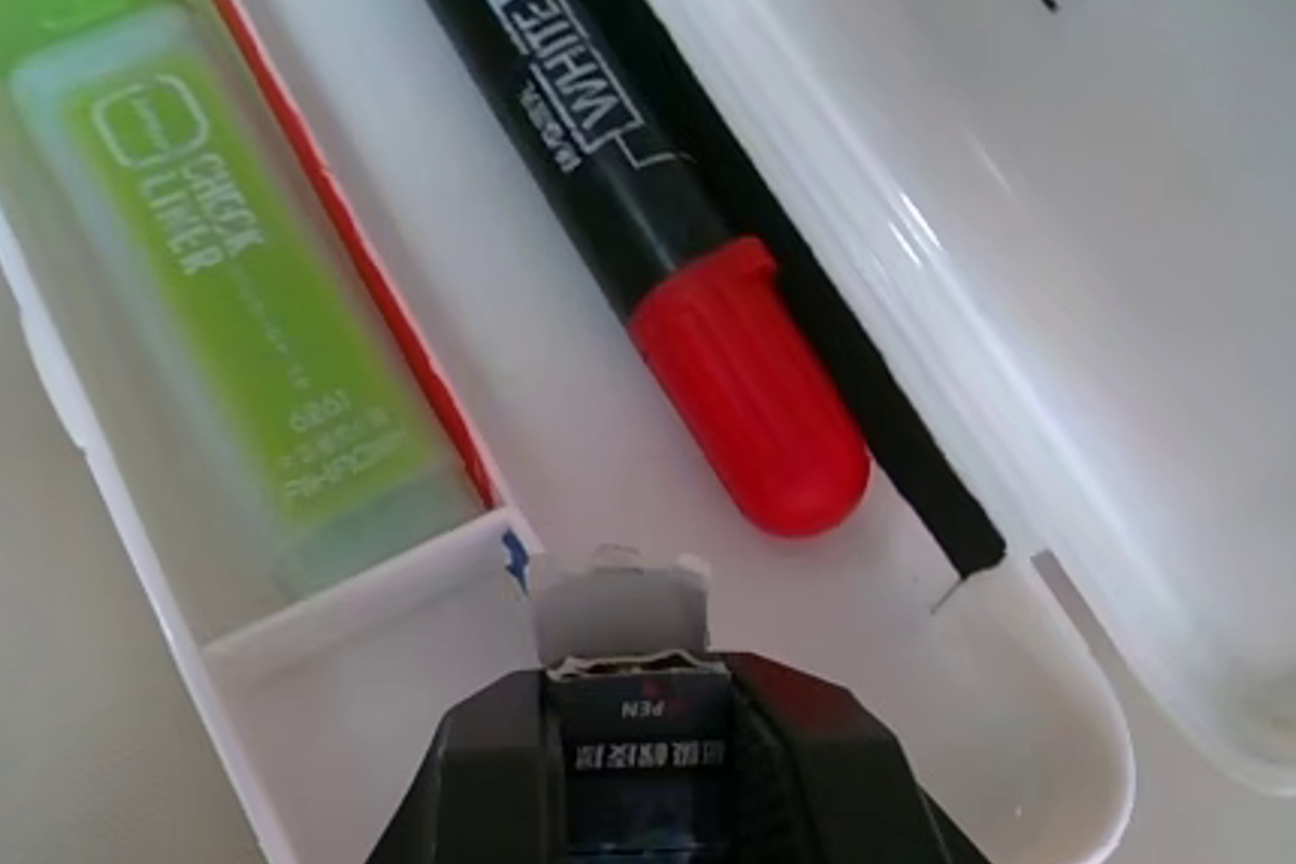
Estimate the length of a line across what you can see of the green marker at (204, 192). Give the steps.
Real span ≈ 2.1 cm
Opposite edges: (98, 255), (262, 158)
Apparent span = √((262 - 98)² + (255 - 158)²) = 191 px
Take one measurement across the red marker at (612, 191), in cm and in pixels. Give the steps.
Real span ≈ 1.5 cm
Opposite edges: (562, 222), (678, 152)
Apparent span = √((678 - 562)² + (222 - 152)²) = 135 px
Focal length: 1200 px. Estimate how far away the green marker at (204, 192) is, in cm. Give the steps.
Depth = focal length · real span / apparent span = 1200 · 2.1 / 191 = 13.2 cm
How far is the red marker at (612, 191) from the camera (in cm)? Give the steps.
Depth = focal length · real span / apparent span = 1200 · 1.5 / 135 = 13.3 cm
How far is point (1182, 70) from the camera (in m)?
0.095
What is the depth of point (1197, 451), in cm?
11.1
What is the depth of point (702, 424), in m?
0.129
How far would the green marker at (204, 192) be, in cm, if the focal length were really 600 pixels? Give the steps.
Depth = focal length · real span / apparent span = 600 · 2.1 / 191 = 6.6 cm
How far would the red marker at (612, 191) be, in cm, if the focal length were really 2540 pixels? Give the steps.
Depth = focal length · real span / apparent span = 2540 · 1.5 / 135 = 28.2 cm
